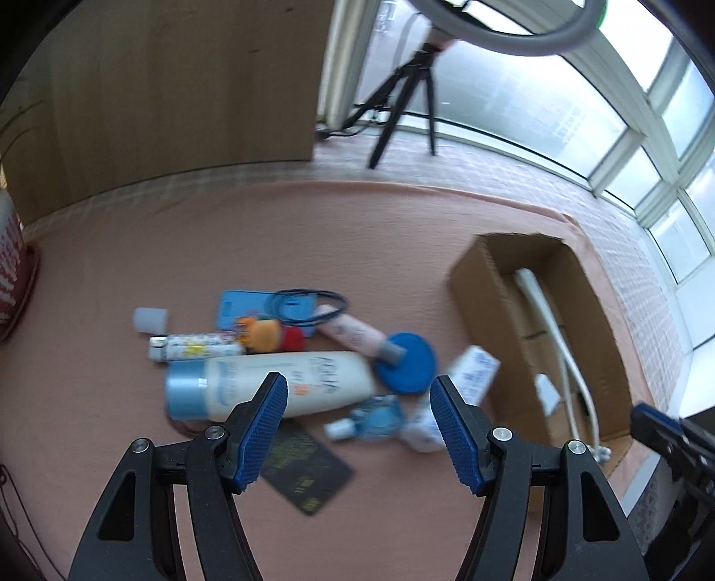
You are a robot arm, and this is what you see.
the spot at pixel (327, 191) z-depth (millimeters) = 302
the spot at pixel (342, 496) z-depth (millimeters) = 164
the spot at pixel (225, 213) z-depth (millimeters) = 259
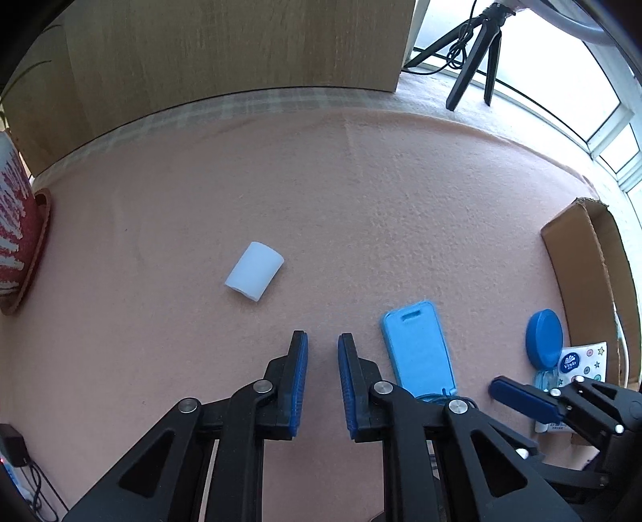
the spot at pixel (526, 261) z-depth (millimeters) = 165
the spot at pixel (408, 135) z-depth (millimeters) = 195
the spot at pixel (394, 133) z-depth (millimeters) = 193
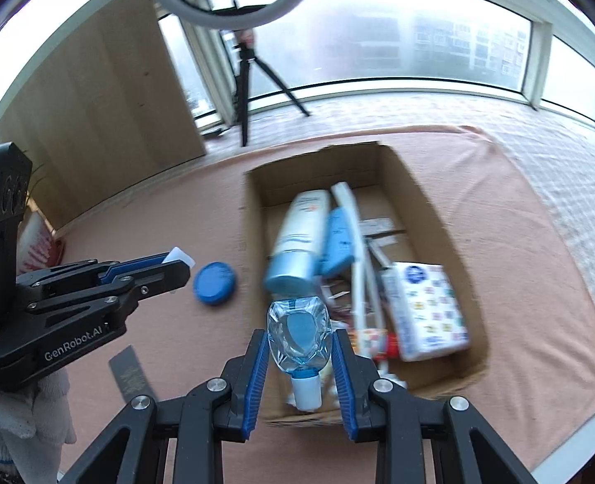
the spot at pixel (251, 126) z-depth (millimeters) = 499
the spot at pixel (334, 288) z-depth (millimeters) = 228
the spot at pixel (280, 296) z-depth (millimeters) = 221
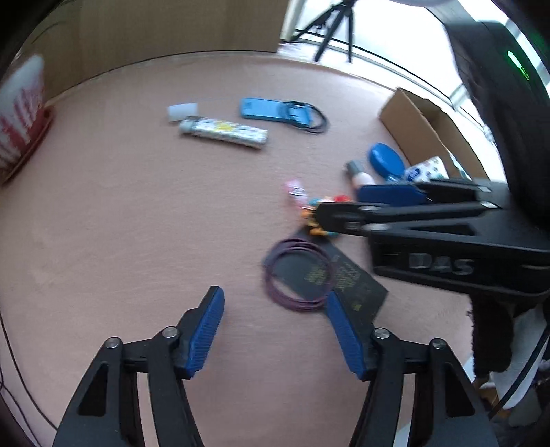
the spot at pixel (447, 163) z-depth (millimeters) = 182
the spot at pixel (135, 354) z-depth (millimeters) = 62
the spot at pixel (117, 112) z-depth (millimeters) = 166
